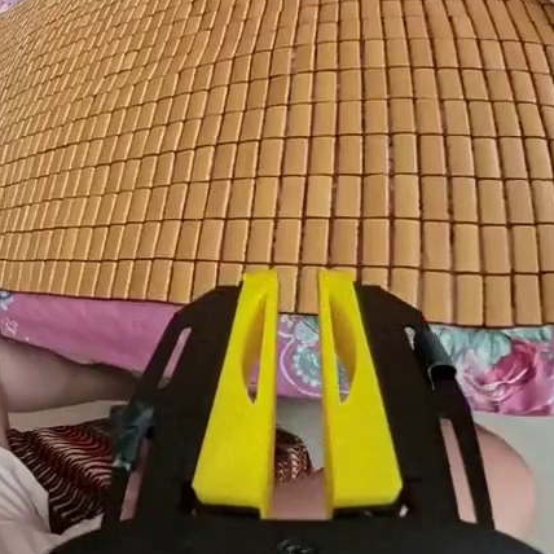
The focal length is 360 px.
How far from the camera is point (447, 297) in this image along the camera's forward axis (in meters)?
0.25

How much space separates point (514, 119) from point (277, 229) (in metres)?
0.23

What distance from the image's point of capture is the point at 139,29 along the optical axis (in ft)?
1.47

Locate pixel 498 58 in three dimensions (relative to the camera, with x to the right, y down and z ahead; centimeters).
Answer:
(20.9, -20.9, 26.8)

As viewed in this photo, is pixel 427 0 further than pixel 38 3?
No

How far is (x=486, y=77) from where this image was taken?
271 mm

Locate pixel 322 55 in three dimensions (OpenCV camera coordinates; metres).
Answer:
(0.044, -0.223, 0.324)

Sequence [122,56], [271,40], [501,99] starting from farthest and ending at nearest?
[122,56]
[271,40]
[501,99]

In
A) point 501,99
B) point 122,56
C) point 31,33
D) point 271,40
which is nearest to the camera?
point 501,99

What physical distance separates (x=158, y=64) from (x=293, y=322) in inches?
14.61

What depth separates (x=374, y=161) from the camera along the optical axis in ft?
0.94

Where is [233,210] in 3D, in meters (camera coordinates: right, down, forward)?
(-0.039, -0.059, 0.317)

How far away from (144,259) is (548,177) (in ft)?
1.21

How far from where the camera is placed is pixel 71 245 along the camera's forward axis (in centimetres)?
37.5

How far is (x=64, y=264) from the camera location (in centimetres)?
37.2

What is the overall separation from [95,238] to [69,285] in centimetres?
5.9

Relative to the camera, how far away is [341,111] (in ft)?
1.00

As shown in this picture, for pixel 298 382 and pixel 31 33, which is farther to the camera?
pixel 31 33

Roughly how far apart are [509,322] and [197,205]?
0.28 metres

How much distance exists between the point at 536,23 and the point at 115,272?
51.0cm

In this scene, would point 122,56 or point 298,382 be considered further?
point 122,56

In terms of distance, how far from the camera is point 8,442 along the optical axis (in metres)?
0.37

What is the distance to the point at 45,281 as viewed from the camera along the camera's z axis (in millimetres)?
377
